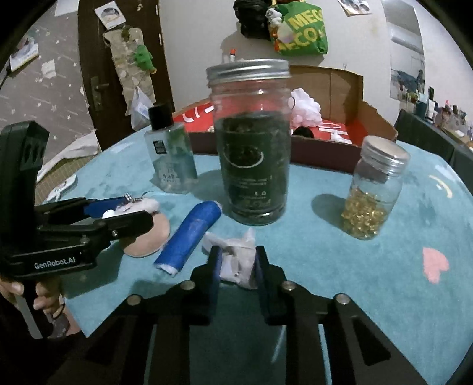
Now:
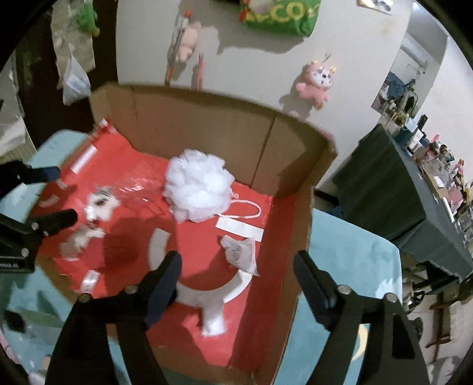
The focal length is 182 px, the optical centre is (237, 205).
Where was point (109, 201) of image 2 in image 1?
hidden
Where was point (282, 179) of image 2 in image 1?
[345, 108]
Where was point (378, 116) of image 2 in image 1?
[398, 102]
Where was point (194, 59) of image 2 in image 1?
hidden
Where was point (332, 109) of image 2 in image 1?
hidden
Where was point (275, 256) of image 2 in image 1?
[359, 135]
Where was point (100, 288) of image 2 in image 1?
hidden
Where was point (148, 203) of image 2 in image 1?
hidden
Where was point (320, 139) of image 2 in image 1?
[354, 77]
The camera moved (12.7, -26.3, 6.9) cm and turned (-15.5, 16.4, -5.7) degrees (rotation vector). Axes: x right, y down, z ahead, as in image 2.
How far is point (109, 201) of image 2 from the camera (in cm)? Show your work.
Match in image 1: hidden, so can't triangulate
Estimated depth ≈ 21.9 cm
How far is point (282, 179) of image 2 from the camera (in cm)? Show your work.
Match in image 1: (345, 108)
Lens distortion: too large to triangulate
Estimated depth ≈ 25.7 cm
